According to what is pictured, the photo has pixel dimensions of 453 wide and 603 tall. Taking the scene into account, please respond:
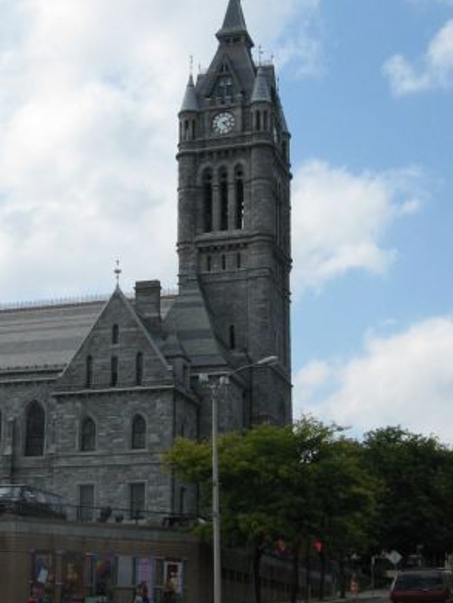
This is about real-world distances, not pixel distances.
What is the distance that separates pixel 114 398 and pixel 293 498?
20.0 metres

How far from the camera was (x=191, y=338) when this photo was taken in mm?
70644

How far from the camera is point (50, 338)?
239 ft

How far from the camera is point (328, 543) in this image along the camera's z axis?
52850mm

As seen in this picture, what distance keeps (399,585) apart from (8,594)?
16026 mm

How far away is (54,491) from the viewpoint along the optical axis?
62983 mm

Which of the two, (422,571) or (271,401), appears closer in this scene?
(422,571)

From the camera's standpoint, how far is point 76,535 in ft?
139

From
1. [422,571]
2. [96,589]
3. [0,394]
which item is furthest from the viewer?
[0,394]

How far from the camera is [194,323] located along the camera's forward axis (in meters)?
71.6

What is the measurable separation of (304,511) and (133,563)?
7.48 m

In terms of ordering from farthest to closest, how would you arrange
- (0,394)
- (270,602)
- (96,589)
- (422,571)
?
1. (0,394)
2. (270,602)
3. (96,589)
4. (422,571)

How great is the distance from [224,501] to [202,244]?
111 feet

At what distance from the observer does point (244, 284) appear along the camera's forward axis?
7681cm

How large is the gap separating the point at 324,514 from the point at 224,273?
104 ft

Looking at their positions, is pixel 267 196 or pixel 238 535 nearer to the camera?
pixel 238 535

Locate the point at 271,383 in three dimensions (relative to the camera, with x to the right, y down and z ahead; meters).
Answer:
(2.99, 5.38, 72.80)

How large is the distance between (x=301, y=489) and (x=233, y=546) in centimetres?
592

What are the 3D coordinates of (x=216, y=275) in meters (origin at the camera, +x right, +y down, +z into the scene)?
(-0.70, -1.84, 77.88)

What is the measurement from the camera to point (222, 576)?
51.9m

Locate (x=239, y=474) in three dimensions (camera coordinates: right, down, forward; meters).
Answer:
(0.56, 7.34, 47.03)

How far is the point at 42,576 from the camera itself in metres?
40.2

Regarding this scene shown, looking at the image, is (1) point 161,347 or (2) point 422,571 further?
(1) point 161,347
